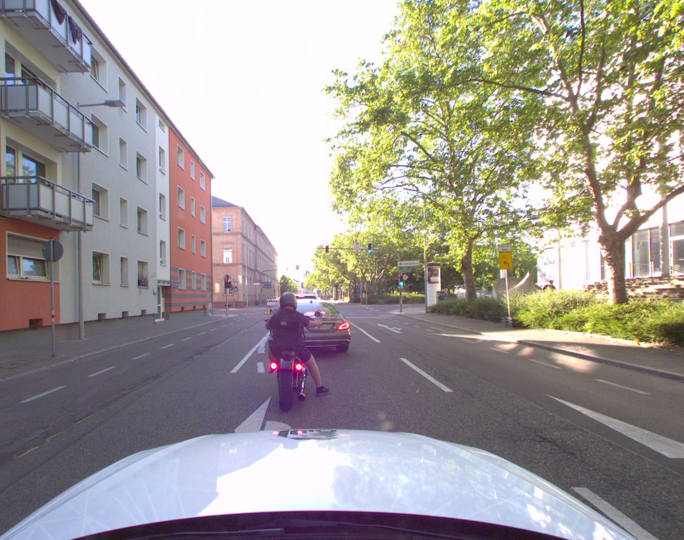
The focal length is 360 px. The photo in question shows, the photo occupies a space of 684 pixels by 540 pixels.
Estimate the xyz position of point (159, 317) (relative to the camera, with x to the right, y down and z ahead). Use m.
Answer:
(-11.10, 2.85, 20.33)

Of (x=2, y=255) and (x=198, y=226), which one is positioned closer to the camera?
(x=2, y=255)

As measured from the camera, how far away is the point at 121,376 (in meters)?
6.72

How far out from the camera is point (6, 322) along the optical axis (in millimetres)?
8945

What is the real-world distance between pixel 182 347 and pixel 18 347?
4749 mm

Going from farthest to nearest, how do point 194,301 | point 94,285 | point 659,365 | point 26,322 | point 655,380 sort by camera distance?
point 194,301, point 94,285, point 26,322, point 659,365, point 655,380

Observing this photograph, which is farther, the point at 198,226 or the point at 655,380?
the point at 198,226

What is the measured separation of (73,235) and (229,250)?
3611cm

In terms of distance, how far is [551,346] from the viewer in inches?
420

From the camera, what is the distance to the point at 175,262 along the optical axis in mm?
22075

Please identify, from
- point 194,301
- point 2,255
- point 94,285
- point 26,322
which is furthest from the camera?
point 194,301

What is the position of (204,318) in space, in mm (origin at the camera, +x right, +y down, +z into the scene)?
(-10129, 3458, 24832)

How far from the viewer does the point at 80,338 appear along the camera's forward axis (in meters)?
11.9

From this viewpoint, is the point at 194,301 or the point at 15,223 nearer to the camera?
the point at 15,223

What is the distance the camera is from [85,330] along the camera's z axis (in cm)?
1264

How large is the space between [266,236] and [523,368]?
66266mm

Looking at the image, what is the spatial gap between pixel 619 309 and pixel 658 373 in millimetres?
4581

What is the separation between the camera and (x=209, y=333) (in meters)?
15.1

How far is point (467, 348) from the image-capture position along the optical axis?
34.7 ft

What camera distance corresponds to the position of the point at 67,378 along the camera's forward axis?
6557 mm

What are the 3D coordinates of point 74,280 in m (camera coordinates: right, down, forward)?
(-9.79, 0.36, 11.98)

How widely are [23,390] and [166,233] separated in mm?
16359

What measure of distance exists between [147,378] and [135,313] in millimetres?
11627
